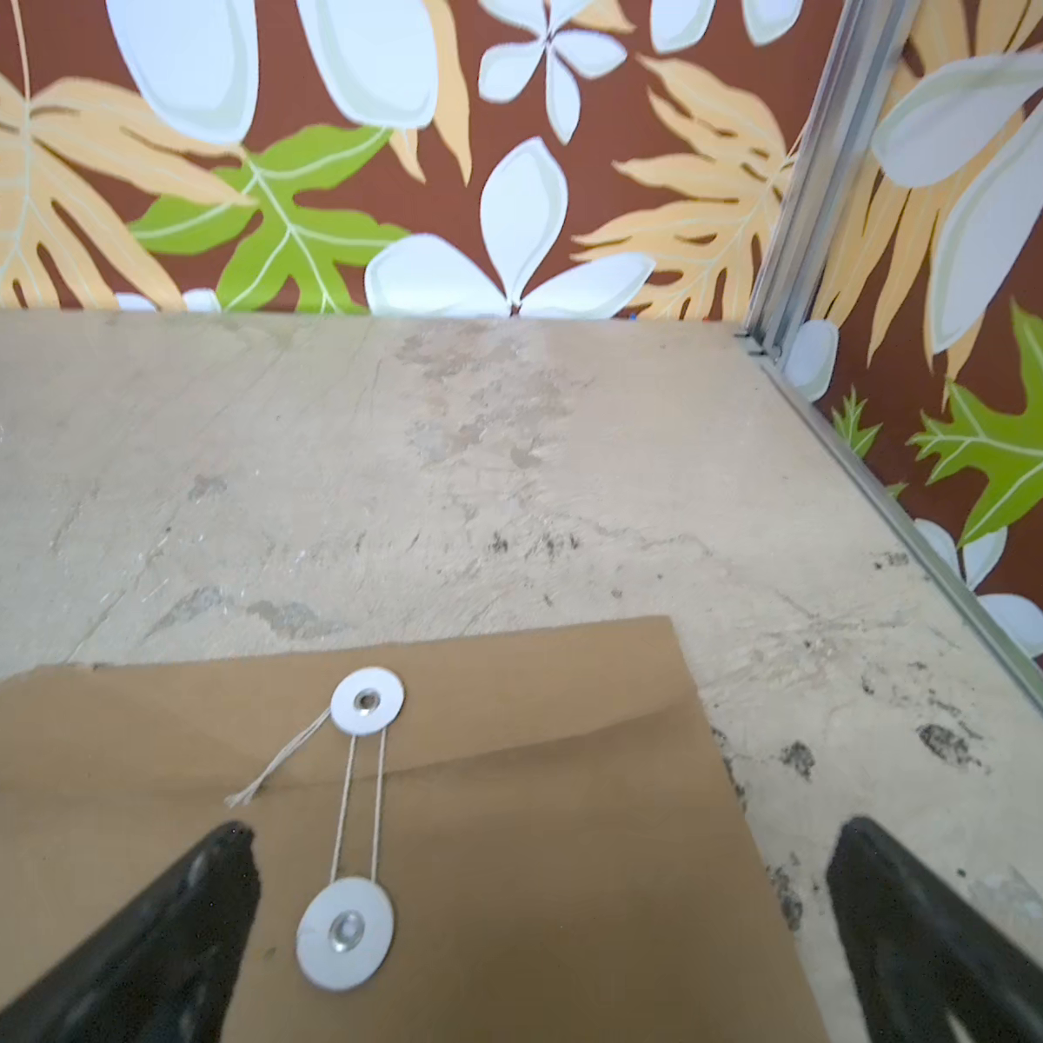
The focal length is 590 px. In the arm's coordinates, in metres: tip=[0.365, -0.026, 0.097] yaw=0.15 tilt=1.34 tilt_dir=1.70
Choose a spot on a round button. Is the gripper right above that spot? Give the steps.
Round button: pixel (343, 940)
Going straight down, the gripper lands at: (514, 1002)
Error right in the picture ≈ -0.047 m
Error up in the picture ≈ 0.012 m
Picture right, in the arm's axes = (cos(yaw), sin(yaw)) = (cos(0.15), sin(0.15)) = (0.989, 0.149)
Picture up, in the arm's axes = (-sin(yaw), cos(yaw)) = (-0.149, 0.989)
Move = error right * picture right + error up * picture up = -0.047 * (0.989, 0.149) + 0.012 * (-0.149, 0.989) = (-0.048, 0.005) m
New position = tip + move = (0.365, -0.026) + (-0.048, 0.005) = (0.317, -0.021) m
Distance to move = sqrt((-0.048)^2 + 0.005^2) = 0.048 m
Lined up (within 0.02 m)? 0.048 >= 0.02, so no
